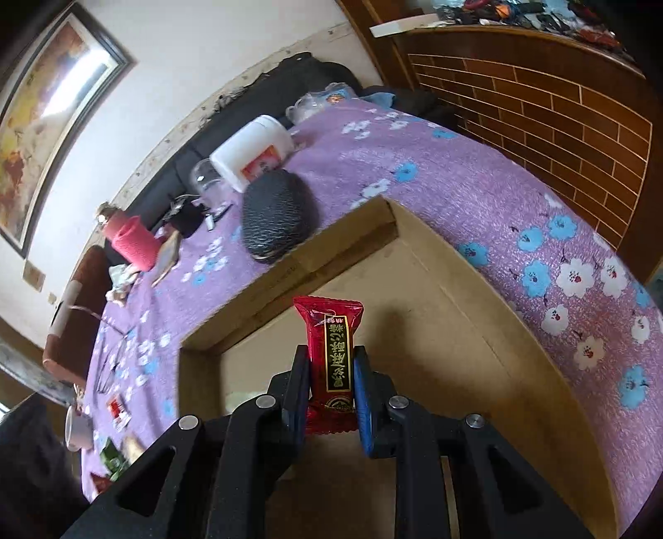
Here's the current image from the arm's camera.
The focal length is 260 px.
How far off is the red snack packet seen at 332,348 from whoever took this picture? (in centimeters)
11.4 centimeters

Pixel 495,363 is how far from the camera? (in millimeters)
109 millimeters

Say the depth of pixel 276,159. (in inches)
13.3 inches

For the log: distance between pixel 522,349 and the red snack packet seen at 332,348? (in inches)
3.5 inches

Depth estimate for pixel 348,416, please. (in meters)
0.102 meters

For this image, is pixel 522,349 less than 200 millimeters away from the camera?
Yes

